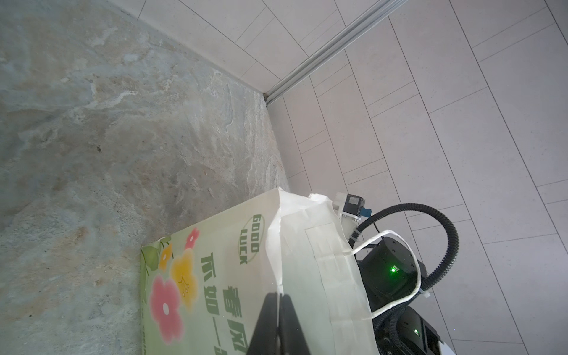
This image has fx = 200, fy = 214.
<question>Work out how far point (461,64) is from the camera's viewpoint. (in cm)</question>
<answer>Around 50 centimeters</answer>
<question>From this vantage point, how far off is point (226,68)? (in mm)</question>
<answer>Around 628 millimeters</answer>
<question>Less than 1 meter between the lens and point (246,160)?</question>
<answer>Yes</answer>
